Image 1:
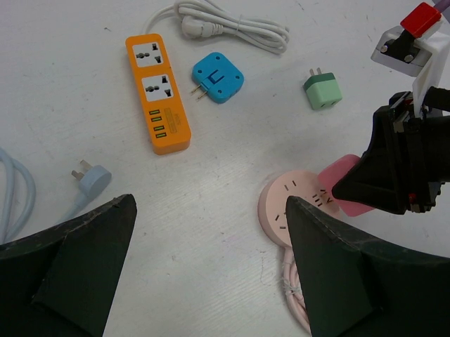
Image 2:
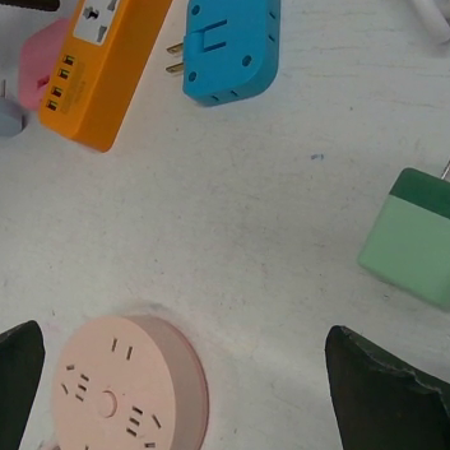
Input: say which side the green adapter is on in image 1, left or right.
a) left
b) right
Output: b)
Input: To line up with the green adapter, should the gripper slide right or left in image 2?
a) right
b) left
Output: a)
